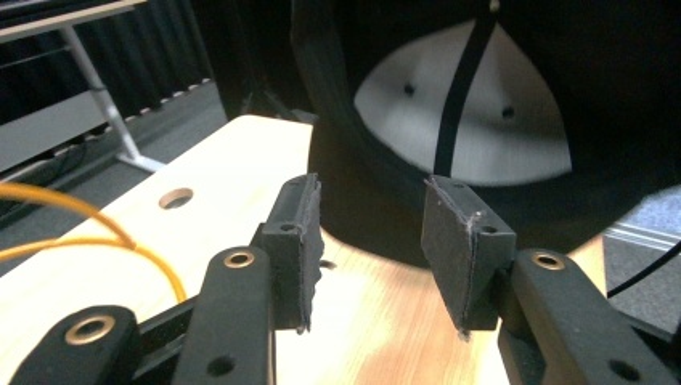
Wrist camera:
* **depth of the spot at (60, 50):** 168.1 cm.
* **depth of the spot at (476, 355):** 28.7 cm.
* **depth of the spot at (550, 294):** 6.1 cm.
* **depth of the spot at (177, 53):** 226.7 cm.
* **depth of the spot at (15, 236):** 143.3 cm.
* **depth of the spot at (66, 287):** 38.5 cm.
